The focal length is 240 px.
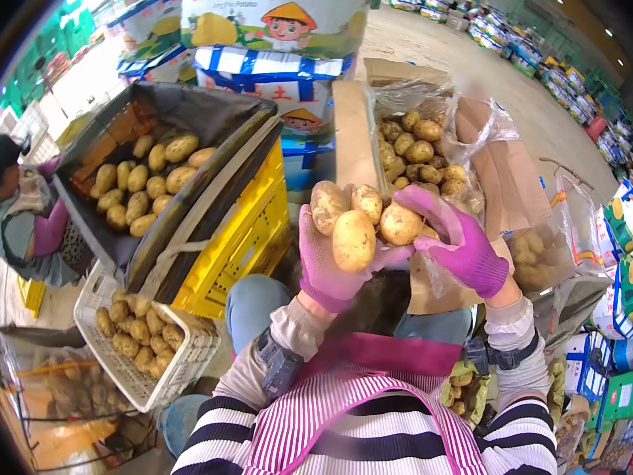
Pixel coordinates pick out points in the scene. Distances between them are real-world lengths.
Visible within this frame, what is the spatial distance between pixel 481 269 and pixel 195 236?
15.95 inches

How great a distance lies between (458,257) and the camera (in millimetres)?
235

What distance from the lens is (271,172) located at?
1.771 ft

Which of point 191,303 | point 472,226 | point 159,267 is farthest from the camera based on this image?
point 191,303

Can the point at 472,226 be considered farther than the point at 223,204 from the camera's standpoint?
No

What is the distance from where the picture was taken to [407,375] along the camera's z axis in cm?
44.9

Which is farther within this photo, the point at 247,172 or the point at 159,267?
the point at 247,172

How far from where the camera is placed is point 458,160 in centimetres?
56.2

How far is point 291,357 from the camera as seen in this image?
269 mm

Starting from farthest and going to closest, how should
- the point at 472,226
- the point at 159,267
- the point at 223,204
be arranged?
the point at 223,204 > the point at 159,267 > the point at 472,226

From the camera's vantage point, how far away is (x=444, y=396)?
20.01 inches

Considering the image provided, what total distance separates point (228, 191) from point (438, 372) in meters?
0.56

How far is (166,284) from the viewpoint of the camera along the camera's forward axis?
0.34 metres

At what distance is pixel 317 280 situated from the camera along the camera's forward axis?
0.31 m

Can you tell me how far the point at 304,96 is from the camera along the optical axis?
542mm

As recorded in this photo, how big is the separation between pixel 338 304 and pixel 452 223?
176 millimetres

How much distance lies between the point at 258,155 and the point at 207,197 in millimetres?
129

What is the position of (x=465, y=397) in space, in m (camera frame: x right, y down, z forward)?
(0.522, 0.558, 0.599)

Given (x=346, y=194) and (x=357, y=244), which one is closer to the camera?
(x=357, y=244)

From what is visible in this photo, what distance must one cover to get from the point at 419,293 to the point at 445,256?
195mm

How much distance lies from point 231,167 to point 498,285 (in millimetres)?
420

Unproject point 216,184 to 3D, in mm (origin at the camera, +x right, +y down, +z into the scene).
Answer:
(-160, -87, 361)

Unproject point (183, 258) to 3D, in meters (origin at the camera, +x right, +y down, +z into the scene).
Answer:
(-0.222, 0.032, 0.363)
